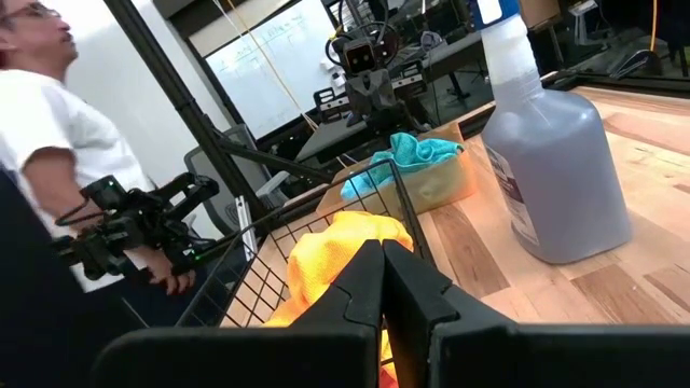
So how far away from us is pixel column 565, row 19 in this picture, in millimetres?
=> About 2243 millimetres from the camera.
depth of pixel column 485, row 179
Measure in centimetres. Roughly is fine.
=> Pixel column 485, row 179 sits about 54 centimetres away.
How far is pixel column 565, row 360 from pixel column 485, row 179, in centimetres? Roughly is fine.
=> ~54 centimetres
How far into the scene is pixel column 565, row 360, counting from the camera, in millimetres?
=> The depth is 35 millimetres.
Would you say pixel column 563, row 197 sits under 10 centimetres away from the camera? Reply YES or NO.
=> NO.
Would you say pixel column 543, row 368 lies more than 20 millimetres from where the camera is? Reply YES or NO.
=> YES.
